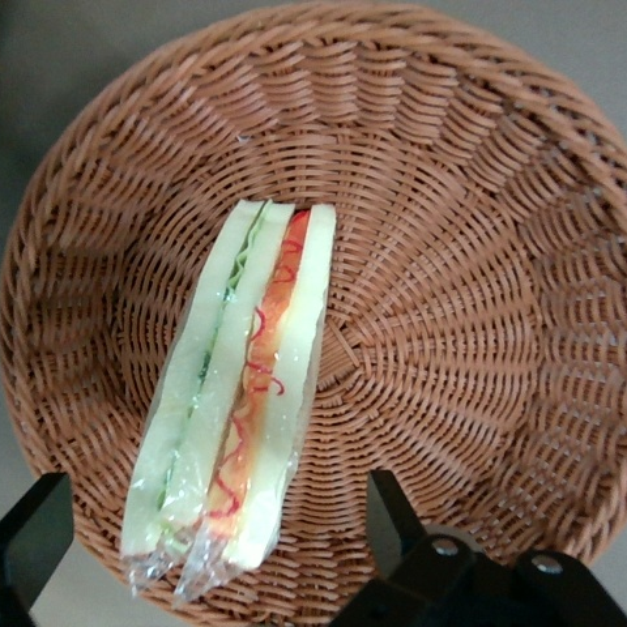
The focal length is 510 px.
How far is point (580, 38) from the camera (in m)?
0.226
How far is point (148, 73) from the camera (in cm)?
19.6
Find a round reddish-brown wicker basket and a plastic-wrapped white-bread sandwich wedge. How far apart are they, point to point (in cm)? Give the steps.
Round reddish-brown wicker basket: pixel (490, 328), depth: about 24.2 cm
Plastic-wrapped white-bread sandwich wedge: pixel (234, 391), depth: about 17.9 cm
Gap in the image plane: about 11.8 cm
Depth gap = 24.2 - 17.9 = 6.3 cm
Total distance = sqrt(gap in the image plane^2 + depth gap^2) = sqrt(11.8^2 + 6.3^2) = 13.4 cm
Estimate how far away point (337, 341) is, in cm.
25.3
